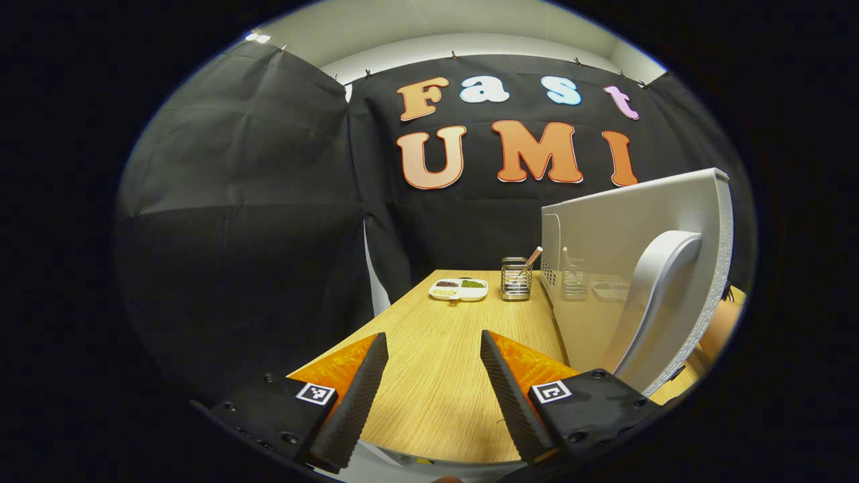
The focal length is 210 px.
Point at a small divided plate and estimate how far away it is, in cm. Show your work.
Pixel: (470, 294)
Edges: (429, 289), (488, 289)
Span in pixels = 488 - 429 = 59 px
Real span ≈ 16.6 cm
Distance = focal length · real span / span in pixels = 210 · 16.6 / 59 = 59.1 cm
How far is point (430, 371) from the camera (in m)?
0.247
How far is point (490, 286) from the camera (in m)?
0.637
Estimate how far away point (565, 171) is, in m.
0.701
